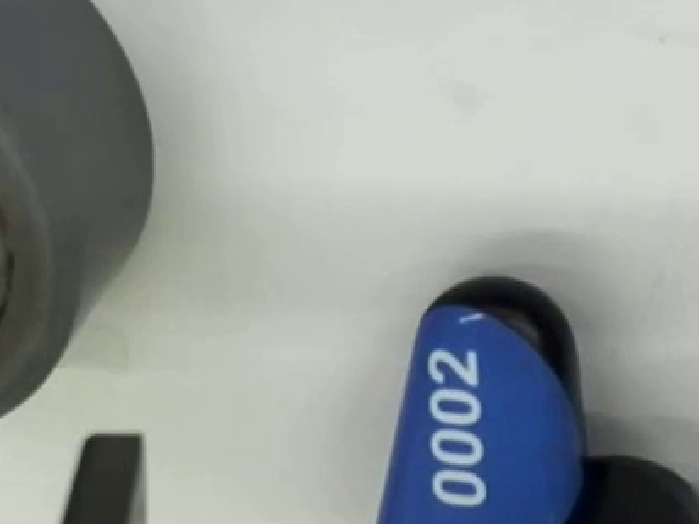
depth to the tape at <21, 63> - 23.3 cm.
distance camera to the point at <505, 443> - 24.6 cm.
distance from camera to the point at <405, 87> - 25.4 cm.
